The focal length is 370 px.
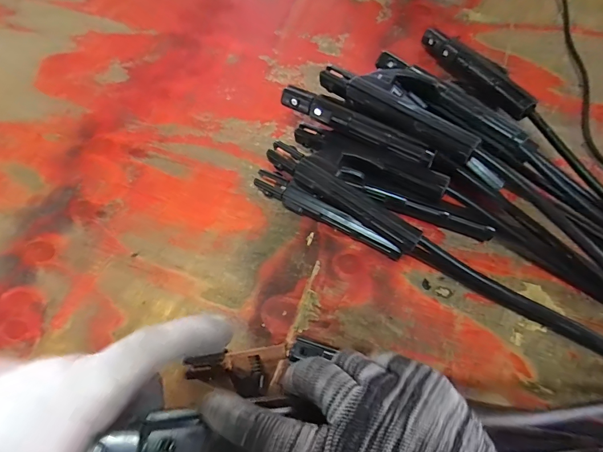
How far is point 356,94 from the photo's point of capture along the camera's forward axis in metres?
0.415

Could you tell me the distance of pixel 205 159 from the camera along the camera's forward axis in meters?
0.503

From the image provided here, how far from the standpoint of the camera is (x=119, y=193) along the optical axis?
487mm

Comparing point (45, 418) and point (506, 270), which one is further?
point (506, 270)

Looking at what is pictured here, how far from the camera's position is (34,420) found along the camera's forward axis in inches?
6.11

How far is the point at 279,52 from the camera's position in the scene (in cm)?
58.5

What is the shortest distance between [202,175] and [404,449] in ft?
1.340

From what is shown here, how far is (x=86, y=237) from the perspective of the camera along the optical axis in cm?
45.8

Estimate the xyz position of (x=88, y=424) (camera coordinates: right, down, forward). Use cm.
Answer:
(-9.7, 9.0, 16.8)

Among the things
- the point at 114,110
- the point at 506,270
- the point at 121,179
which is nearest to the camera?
the point at 506,270

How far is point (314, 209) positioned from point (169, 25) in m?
0.436

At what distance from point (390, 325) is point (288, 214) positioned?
0.586ft

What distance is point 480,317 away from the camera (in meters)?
0.403

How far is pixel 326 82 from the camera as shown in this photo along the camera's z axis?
1.435 feet

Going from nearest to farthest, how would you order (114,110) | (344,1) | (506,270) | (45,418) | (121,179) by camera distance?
(45,418) → (506,270) → (121,179) → (114,110) → (344,1)

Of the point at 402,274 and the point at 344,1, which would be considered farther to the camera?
the point at 344,1

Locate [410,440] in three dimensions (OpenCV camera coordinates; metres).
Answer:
(0.048, 0.095, 0.163)

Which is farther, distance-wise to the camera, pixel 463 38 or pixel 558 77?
pixel 463 38

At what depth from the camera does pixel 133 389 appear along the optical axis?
0.182 meters

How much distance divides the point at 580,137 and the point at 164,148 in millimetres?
565

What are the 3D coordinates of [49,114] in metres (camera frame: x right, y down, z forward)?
(-0.371, -0.164, 0.545)

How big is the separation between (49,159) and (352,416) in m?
0.533

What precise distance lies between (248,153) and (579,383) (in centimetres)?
45.8
